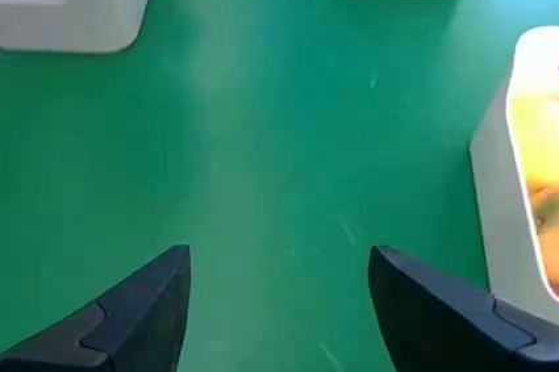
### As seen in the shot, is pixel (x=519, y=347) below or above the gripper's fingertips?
Below

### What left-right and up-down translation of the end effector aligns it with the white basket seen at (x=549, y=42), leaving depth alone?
Right by 6.5 inches; up by 2.2 inches

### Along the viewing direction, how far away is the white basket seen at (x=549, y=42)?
About 9.9 inches

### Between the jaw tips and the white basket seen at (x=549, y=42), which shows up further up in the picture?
The white basket seen at (x=549, y=42)

